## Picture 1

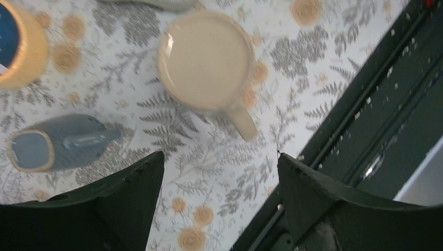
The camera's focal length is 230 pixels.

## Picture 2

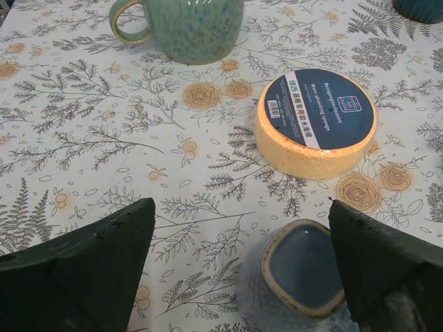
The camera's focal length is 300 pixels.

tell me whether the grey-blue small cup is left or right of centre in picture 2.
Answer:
right
